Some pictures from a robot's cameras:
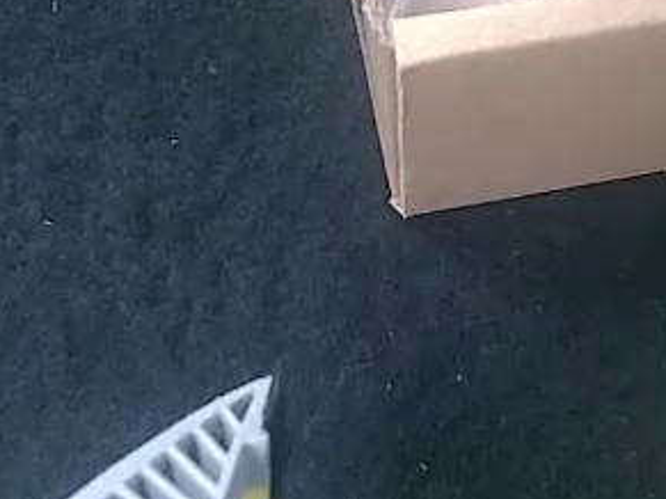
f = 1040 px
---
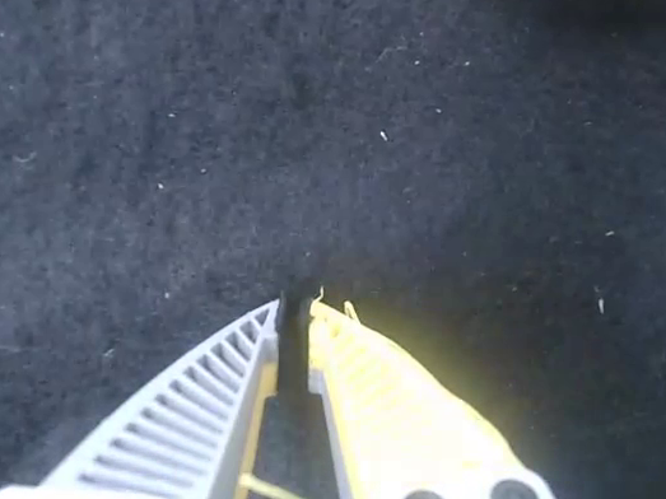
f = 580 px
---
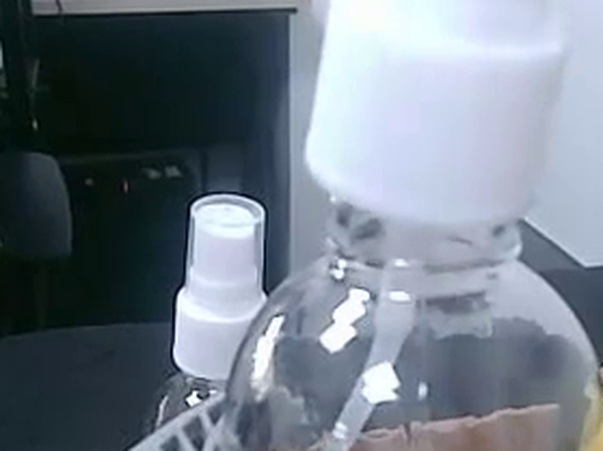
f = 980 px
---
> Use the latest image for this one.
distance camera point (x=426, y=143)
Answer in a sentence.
Seen from the camera, point (x=426, y=143) lies at a depth of 8.8 cm.
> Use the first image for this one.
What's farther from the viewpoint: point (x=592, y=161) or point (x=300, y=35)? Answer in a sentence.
Of point (x=592, y=161) and point (x=300, y=35), the one sitting further away is point (x=300, y=35).
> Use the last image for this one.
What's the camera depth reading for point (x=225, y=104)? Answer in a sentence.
The estimated depth of point (x=225, y=104) from the camera is 192.1 cm.
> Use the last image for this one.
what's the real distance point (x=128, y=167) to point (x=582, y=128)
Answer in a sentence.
As the crow flies, point (x=128, y=167) to point (x=582, y=128) is 83.8 cm.
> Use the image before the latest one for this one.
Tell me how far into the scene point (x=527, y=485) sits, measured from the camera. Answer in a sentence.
The depth of point (x=527, y=485) is 7.7 cm.
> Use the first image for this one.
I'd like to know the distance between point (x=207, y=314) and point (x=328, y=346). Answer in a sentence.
The segment joining point (x=207, y=314) and point (x=328, y=346) has a length of 2.2 cm.
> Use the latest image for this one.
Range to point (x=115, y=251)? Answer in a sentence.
Point (x=115, y=251) appears at a camera distance of 179.9 cm.
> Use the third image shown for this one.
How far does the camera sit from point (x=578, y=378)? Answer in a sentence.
Seen from the camera, point (x=578, y=378) lies at a depth of 10.2 cm.
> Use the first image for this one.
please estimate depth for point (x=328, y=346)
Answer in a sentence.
The range from the camera to point (x=328, y=346) is 17.8 cm.
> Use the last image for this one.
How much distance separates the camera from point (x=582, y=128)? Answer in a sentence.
The depth of point (x=582, y=128) is 140.5 cm.
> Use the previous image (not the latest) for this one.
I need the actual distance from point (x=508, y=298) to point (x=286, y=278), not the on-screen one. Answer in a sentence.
The straight-line distance between point (x=508, y=298) and point (x=286, y=278) is 5.3 cm.
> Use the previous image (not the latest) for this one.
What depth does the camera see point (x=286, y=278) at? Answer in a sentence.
As far as I can tell, point (x=286, y=278) is 13.8 cm from the camera.
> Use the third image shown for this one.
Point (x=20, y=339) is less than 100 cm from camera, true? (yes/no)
yes
